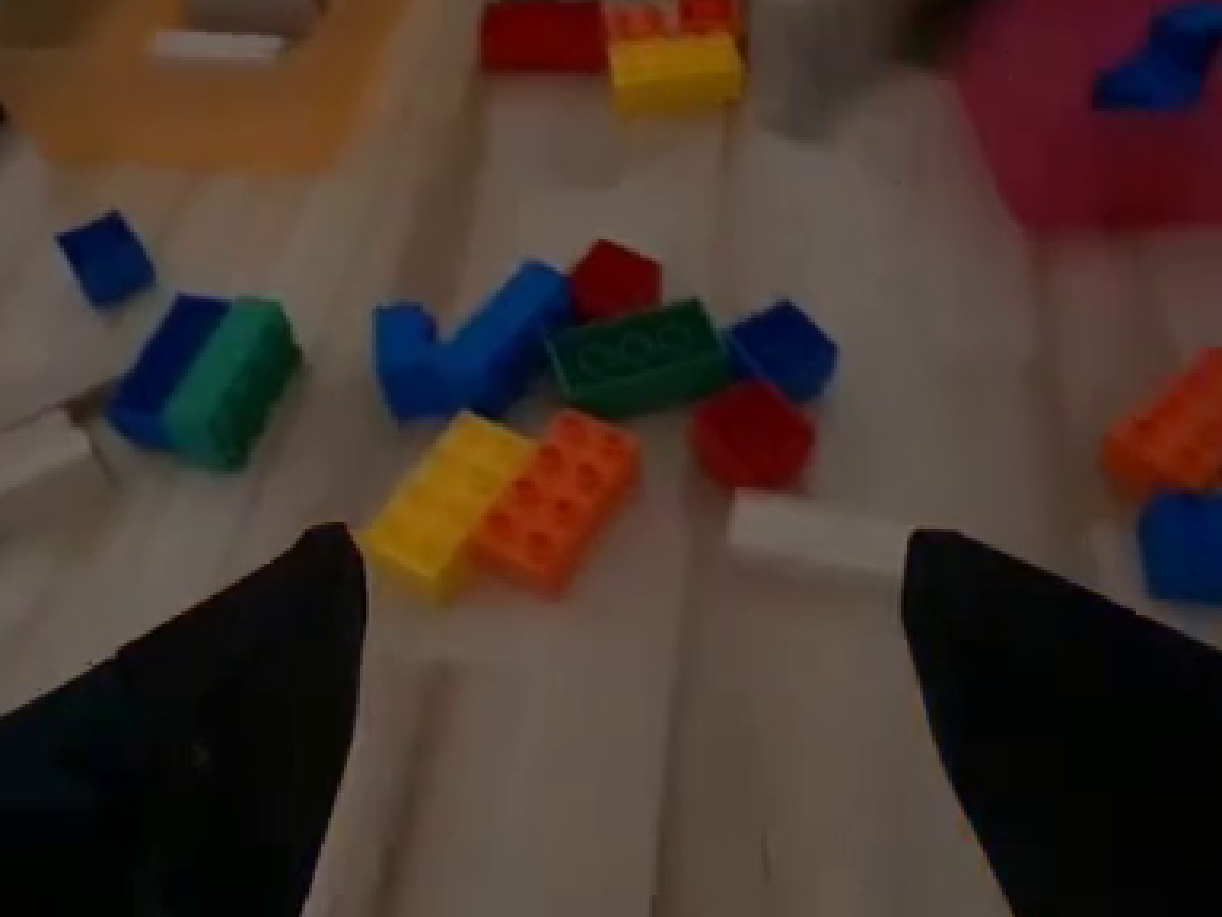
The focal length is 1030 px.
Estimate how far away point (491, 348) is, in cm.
38.7
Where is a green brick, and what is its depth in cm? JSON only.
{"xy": [638, 364], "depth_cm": 39.1}
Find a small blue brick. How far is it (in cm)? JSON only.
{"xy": [1204, 546], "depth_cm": 33.1}
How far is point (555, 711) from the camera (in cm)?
33.2
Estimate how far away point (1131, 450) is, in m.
0.358
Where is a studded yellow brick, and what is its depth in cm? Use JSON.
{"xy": [434, 511], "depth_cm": 35.9}
